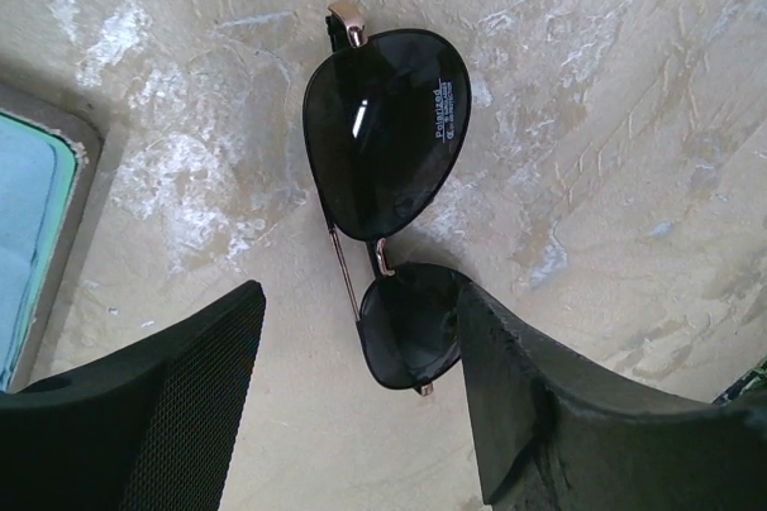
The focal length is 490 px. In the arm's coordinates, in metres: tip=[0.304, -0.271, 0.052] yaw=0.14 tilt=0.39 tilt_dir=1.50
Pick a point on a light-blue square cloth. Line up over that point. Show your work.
Light-blue square cloth: at (25, 166)
Where the gripper would land: (357, 249)
Error right in the picture ≈ -0.101 m
Error up in the picture ≈ 0.034 m
Picture right, in the arm's axes = (cos(yaw), sin(yaw)) = (cos(0.14), sin(0.14)) = (0.990, 0.140)
Picture up, in the arm's axes = (-sin(yaw), cos(yaw)) = (-0.140, 0.990)
Move = error right * picture right + error up * picture up = -0.101 * (0.990, 0.140) + 0.034 * (-0.140, 0.990) = (-0.105, 0.020) m
New position = tip + move = (0.304, -0.271) + (-0.105, 0.020) = (0.199, -0.251) m
Distance to move = sqrt((-0.105)^2 + 0.020^2) = 0.107 m
Lined up to begin with (within 0.02 m)? 0.107 >= 0.02, so no
